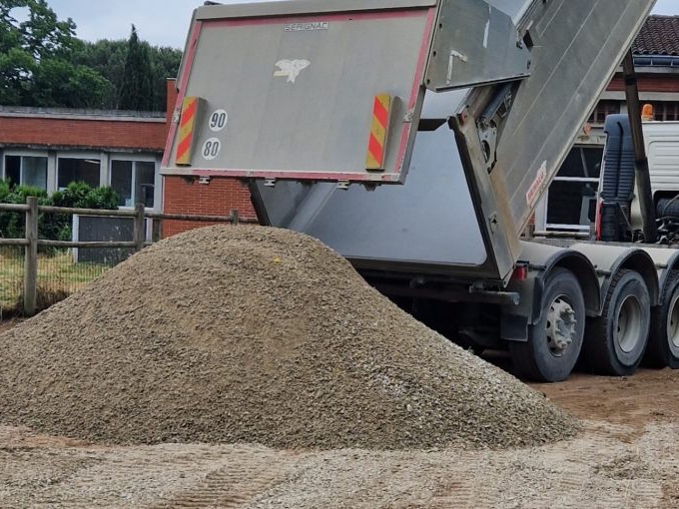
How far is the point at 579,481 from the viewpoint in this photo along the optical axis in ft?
17.2

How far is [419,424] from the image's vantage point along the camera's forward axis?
5930mm

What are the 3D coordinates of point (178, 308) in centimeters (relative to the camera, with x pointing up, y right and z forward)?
(-36, -106, 666)

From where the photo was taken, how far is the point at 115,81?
71325 mm

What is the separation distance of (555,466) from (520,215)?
3.40 meters

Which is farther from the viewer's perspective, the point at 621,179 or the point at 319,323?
the point at 621,179

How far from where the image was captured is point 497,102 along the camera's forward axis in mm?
8138

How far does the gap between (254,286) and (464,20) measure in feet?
8.48

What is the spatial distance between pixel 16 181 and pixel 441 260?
2451cm

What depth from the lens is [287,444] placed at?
5754mm

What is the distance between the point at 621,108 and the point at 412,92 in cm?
1654

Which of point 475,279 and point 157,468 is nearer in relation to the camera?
point 157,468

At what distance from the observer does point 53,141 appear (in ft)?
97.7

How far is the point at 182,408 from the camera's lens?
5.94 meters

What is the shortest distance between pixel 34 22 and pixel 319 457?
52314 mm

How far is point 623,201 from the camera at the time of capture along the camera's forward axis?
11826 millimetres

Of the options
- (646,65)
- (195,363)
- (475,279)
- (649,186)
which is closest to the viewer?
(195,363)

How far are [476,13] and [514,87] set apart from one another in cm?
85

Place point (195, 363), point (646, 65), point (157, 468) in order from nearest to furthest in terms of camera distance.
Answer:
point (157, 468) < point (195, 363) < point (646, 65)

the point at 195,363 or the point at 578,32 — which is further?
the point at 578,32

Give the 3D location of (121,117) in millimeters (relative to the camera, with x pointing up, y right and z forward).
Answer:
(3875, -6158, 28688)

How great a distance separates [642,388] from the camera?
8.98m

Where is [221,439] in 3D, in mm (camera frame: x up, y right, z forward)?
(-1053, -673, 5787)
